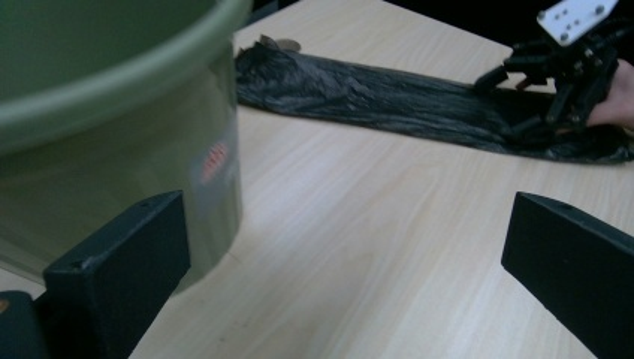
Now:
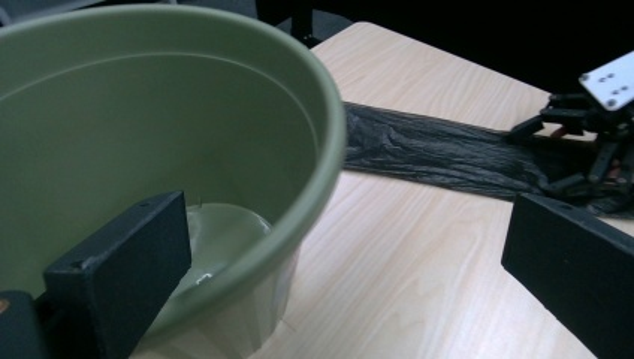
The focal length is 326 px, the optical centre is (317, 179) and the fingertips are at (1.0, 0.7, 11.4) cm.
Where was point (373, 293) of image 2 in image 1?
[323, 229]
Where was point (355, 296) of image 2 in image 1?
[304, 232]
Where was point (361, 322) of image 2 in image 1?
[308, 255]
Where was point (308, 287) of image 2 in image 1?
[258, 223]
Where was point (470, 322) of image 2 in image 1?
[419, 255]
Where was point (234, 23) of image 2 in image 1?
out of view
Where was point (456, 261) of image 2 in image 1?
[411, 200]
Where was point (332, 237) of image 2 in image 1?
[287, 178]
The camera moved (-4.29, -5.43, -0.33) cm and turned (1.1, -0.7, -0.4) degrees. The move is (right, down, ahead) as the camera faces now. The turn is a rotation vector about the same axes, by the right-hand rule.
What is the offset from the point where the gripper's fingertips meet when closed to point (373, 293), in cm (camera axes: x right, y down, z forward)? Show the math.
In image 1: (323, 229)
Lens distortion: small
Corrected for the turn = (323, 229) rotated by (-1.1, 0.7, 0.4) degrees = (327, 235)
Parallax in y = 235 − 293 = -58 px
Pixels from centre = 235 − 179 = 56 px
Depth = (focal length × move down − pixels from centre × move ahead) / parallax = (326 × (-5.43) − 56 × (-0.33)) / (-58) = (-1770.18 − (-18.48)) / (-58) = -1751.7 / (-58) = 30.2 cm
Right of the camera = (x − centre x) × depth / focal length = (373 − 317) × 30.2 / 326 = 5.2 cm
Down from the camera = (y − centre y) × depth / focal length = (293 − 179) × 30.2 / 326 = 10.6 cm
From the fingertips = (right, down, depth) − fingertips = (5.2, 10.6, 30.2) − (1.0, 0.7, 11.4) = (4.2, 9.9, 18.8) cm
Would the fingertips close on that exact spot? no
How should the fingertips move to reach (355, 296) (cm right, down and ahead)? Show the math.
In image 1: (304, 232)
Lens distortion: small
Corrected for the turn = (304, 232) rotated by (-1.1, 0.7, 0.4) degrees = (308, 238)
Parallax in y = 238 − 296 = -58 px
Pixels from centre = 238 − 179 = 59 px
Depth = (focal length × move down − pixels from centre × move ahead) / parallax = (326 × (-5.43) − 59 × (-0.33)) / (-58) = (-1770.18 − (-19.47)) / (-58) = -1750.71 / (-58) = 30.2 cm
Right of the camera = (x − centre x) × depth / focal length = (355 − 317) × 30.2 / 326 = 3.5 cm
Down from the camera = (y − centre y) × depth / focal length = (296 − 179) × 30.2 / 326 = 10.8 cm
From the fingertips = (right, down, depth) − fingertips = (3.5, 10.8, 30.2) − (1.0, 0.7, 11.4) = (2.5, 10.1, 18.8) cm
Would the fingertips close on that exact spot? no
